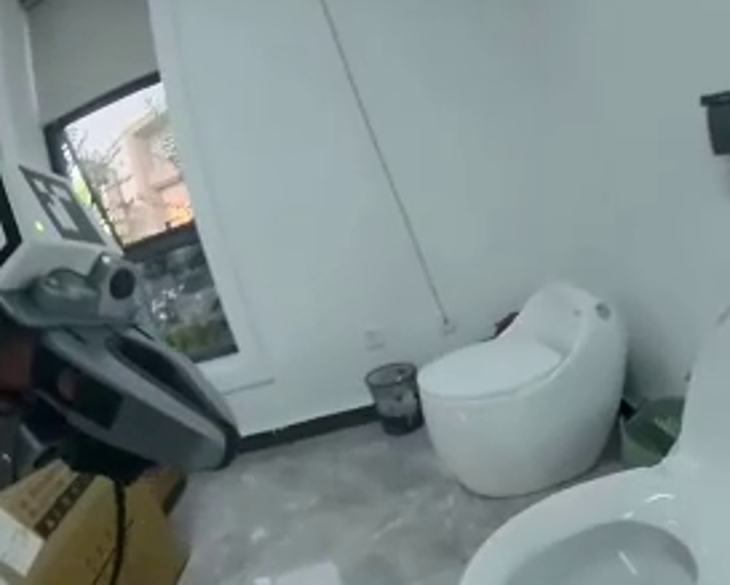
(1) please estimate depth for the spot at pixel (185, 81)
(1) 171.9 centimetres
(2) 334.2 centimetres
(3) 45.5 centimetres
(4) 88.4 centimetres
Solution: 1
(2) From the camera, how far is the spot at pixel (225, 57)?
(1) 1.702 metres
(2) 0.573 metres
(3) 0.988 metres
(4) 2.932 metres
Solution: 1
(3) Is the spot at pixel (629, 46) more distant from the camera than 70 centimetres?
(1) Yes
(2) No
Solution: 1
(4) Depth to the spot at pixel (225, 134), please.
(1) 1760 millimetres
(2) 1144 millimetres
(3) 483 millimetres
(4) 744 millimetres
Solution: 1
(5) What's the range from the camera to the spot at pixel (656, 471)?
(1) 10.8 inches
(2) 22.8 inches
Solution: 2
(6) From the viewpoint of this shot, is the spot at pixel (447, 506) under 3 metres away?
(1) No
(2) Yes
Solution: 2
